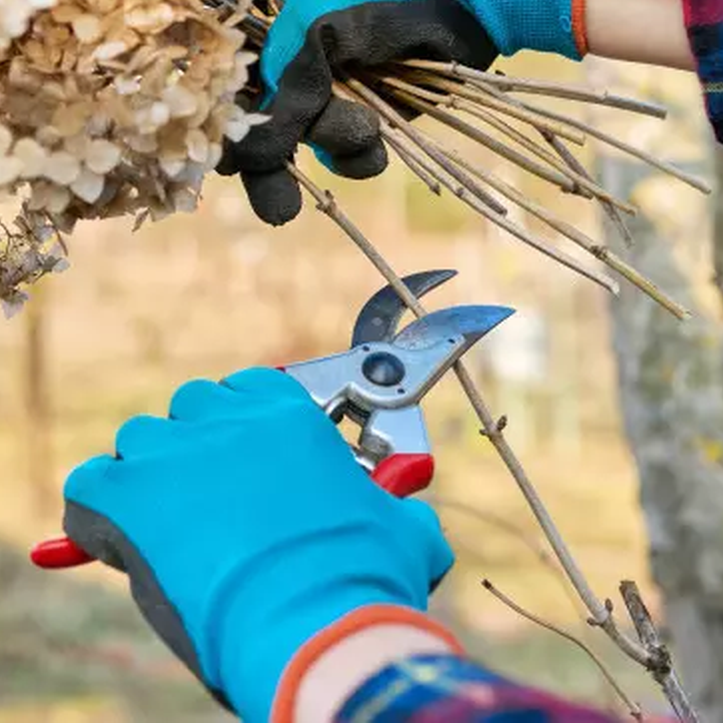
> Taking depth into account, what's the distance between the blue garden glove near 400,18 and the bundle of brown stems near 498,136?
9.1 cm.
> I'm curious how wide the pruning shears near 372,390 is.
6.2 cm.
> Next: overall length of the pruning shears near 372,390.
21.9 cm.
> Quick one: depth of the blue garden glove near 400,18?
86.8 cm.
